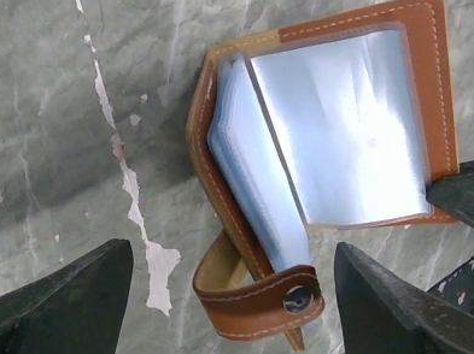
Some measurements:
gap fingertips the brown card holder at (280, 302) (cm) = 1.7
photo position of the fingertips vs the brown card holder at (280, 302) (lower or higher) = higher
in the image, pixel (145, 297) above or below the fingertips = below
